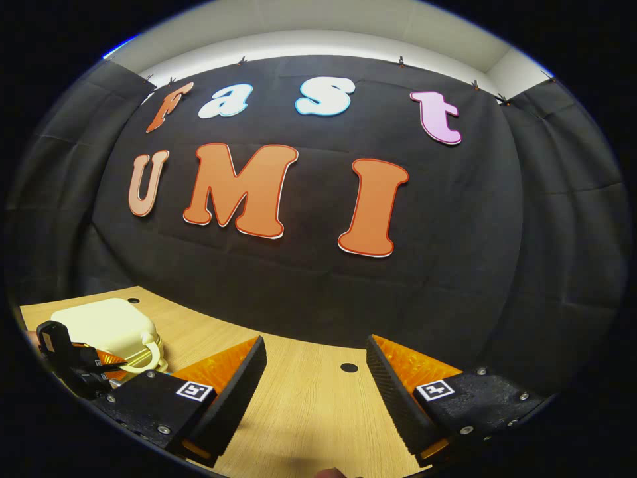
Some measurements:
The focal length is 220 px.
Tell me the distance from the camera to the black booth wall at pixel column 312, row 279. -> around 0.601 m
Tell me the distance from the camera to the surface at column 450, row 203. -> around 0.536 m
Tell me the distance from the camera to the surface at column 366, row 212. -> around 0.566 m
